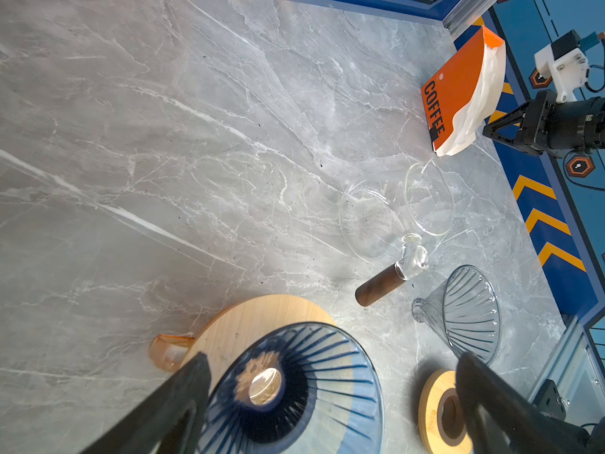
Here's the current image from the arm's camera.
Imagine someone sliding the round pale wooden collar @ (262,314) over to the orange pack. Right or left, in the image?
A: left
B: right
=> B
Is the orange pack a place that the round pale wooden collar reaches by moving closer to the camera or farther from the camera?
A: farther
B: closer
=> A
